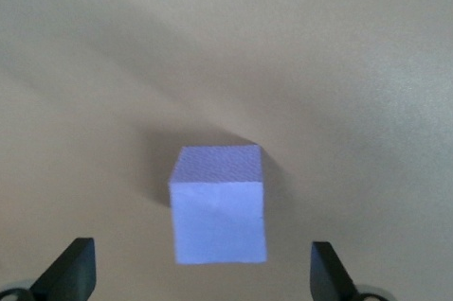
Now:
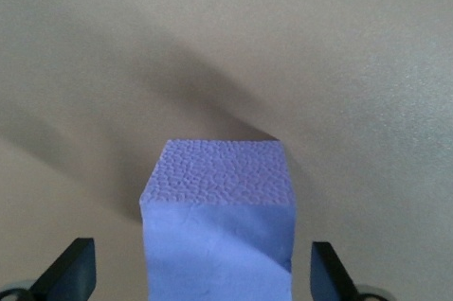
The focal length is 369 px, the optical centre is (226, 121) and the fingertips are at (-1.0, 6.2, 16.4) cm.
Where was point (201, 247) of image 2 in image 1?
[207, 211]
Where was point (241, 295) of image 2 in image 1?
[233, 242]
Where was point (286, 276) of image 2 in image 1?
[260, 227]
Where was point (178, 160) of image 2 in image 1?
[191, 159]
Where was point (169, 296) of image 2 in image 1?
[189, 244]
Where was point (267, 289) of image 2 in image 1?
[249, 237]
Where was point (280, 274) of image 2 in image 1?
[256, 226]
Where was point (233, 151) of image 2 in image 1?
[226, 152]
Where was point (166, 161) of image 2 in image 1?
[183, 160]
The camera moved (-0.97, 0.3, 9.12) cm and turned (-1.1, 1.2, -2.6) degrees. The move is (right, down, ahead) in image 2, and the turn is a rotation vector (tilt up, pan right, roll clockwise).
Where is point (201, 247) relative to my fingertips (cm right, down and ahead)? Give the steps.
Match in image 1: (207, 211)
Lens distortion: small
With the camera's turn undone = (207, 211) rotated by (1.1, -1.2, 2.6) degrees = (195, 203)
Parallax in y = 203 - 247 = -44 px
Pixels from centre = 203 - 121 = 82 px
Depth = (focal length × move down - pixels from centre × move ahead) / parallax = (369 × 0.3 - 82 × 9.12) / (-44) = (110.7 - 747.84) / (-44) = -637.14 / (-44) = 14.5 cm
Right of the camera = (x - centre x) × depth / focal length = (201 - 226) × 14.5 / 369 = -1.0 cm
Down from the camera = (y - centre y) × depth / focal length = (247 - 121) × 14.5 / 369 = 5.0 cm
Offset = (right, down, depth) - fingertips = (-1.0, 5.0, 14.5) - (-1.0, 6.2, 16.4) = (0.0, -1.2, -1.9) cm
Between the fingers? maybe
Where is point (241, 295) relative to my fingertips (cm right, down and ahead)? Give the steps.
Match in image 1: (233, 242)
Lens distortion: small
With the camera's turn undone = (233, 242) rotated by (1.1, -1.2, 2.6) degrees = (220, 234)
Parallax in y = 234 - 295 = -61 px
Pixels from centre = 234 - 121 = 113 px
Depth = (focal length × move down - pixels from centre × move ahead) / parallax = (369 × 0.3 - 113 × 9.12) / (-61) = (110.7 - 1030.56) / (-61) = -919.86 / (-61) = 15.1 cm
Right of the camera = (x - centre x) × depth / focal length = (241 - 226) × 15.1 / 369 = 0.6 cm
Down from the camera = (y - centre y) × depth / focal length = (295 - 121) × 15.1 / 369 = 7.1 cm
Offset = (right, down, depth) - fingertips = (0.6, 7.1, 15.1) - (-1.0, 6.2, 16.4) = (1.6, 0.9, -1.3) cm
Between the fingers? yes
